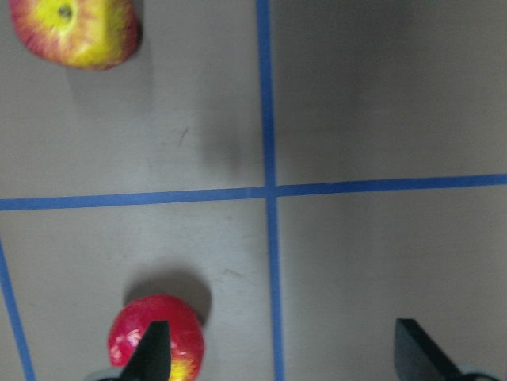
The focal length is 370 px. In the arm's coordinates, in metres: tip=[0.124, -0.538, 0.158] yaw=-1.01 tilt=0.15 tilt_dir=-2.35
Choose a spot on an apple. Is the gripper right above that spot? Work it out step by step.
Apple: pixel (89, 35)
Where the gripper would land: (263, 210)
Offset right in the image ~ -0.114 m
Offset up in the image ~ 0.135 m
Image right, in the arm's axes = (cos(yaw), sin(yaw)) = (cos(-1.01), sin(-1.01)) = (0.532, -0.847)
Image up, in the arm's axes = (-sin(yaw), cos(yaw)) = (0.847, 0.532)
Move = offset right * image right + offset up * image up = -0.114 * (0.532, -0.847) + 0.135 * (0.847, 0.532) = (0.054, 0.168) m
New position = tip + move = (0.124, -0.538) + (0.054, 0.168) = (0.178, -0.370) m
Distance to move = sqrt(0.054**2 + 0.168**2) = 0.176 m
Lined up (within 0.02 m)? 0.176 >= 0.02, so no
